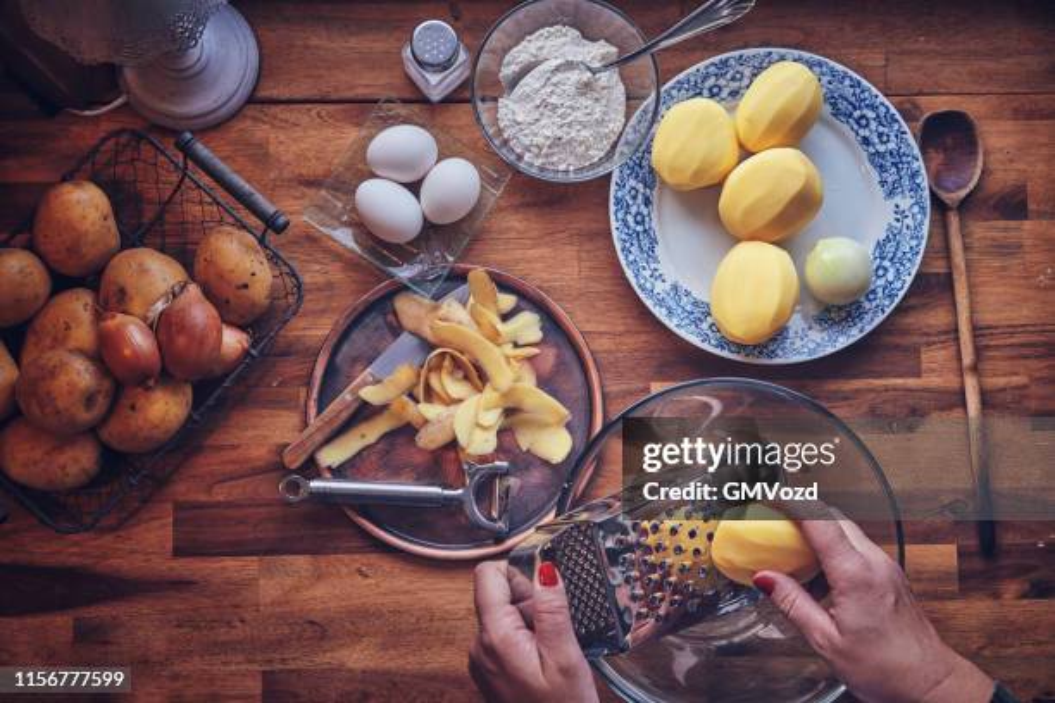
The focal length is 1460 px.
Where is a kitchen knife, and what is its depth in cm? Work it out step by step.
Location: (350, 391)
Edge pixels: (285, 464), (468, 288)
Apparent size = √((468 - 285)² + (464 - 288)²) = 254 px
Actual size ≈ 20.5 cm
Distance = focal length × actual size / apparent size = 1460 × 20.5 / 254 = 117.8 cm
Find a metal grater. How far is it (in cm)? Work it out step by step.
Location: (630, 571)
Edge pixels: (511, 557), (742, 588)
Apparent size = √((742 - 511)² + (588 - 557)²) = 233 px
Actual size ≈ 17.3 cm
Distance = focal length × actual size / apparent size = 1460 × 17.3 / 233 = 108.4 cm
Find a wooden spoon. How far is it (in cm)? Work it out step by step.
Location: (954, 186)
Edge pixels: (947, 111), (988, 555)
Apparent size = √((988 - 947)² + (555 - 111)²) = 446 px
Actual size ≈ 37.2 cm
Distance = focal length × actual size / apparent size = 1460 × 37.2 / 446 = 121.8 cm
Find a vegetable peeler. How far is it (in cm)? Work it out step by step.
Location: (414, 493)
Edge pixels: (280, 488), (507, 497)
Apparent size = √((507 - 280)² + (497 - 488)²) = 227 px
Actual size ≈ 17.9 cm
Distance = focal length × actual size / apparent size = 1460 × 17.9 / 227 = 115.1 cm
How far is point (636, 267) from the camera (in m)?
1.193
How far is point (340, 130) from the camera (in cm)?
121.6
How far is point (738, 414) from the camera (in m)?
1.157
